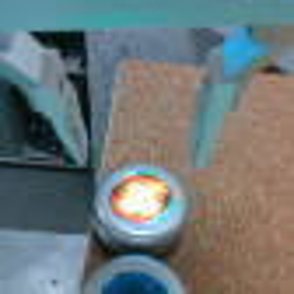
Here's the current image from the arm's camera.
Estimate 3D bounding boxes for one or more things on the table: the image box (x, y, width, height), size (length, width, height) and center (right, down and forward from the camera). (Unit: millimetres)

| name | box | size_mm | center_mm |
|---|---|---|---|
| round silver tin | [94, 164, 92, 92] | [63, 62, 39] | [-5, 50, 271] |

